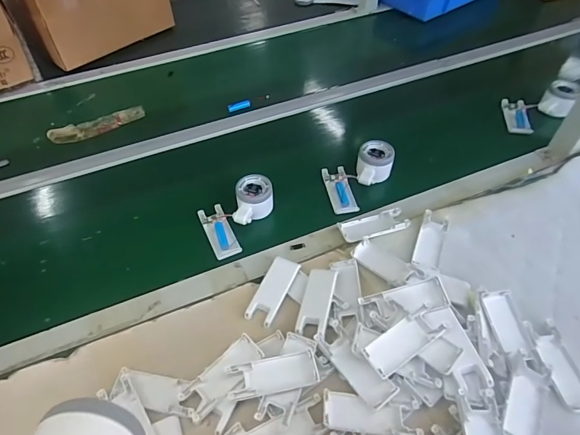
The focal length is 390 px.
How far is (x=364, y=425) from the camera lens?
0.437 meters

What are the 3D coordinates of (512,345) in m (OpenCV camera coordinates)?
(0.268, 0.154, 0.496)

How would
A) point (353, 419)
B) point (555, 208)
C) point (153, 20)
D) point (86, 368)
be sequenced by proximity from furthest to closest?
point (153, 20), point (555, 208), point (86, 368), point (353, 419)

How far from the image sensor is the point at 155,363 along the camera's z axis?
1.675ft

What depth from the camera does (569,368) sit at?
0.484m

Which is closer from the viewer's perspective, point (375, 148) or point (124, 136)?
point (375, 148)

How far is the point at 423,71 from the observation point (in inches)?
36.95

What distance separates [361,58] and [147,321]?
1.062m

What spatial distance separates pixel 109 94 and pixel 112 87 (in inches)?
0.72

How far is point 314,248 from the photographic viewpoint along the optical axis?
1.968ft

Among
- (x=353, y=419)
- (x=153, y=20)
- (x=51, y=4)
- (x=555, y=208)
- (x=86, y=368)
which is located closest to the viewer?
(x=353, y=419)

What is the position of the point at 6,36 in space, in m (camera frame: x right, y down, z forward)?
(-0.631, -0.403, 0.815)

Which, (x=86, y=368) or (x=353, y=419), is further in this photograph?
(x=86, y=368)

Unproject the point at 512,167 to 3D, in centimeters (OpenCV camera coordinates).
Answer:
(37.6, -8.6, 68.7)

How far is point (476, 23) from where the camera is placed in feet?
3.755

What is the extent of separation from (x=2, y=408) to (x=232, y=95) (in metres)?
0.797

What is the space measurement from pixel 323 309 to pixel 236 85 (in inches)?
27.40

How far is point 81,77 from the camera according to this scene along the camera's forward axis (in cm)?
95.0

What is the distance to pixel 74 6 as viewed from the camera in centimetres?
88.1

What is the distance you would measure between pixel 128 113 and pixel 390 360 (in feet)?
2.344

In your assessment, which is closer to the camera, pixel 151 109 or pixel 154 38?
pixel 151 109

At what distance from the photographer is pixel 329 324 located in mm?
510

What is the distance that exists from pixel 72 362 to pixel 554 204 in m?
0.749
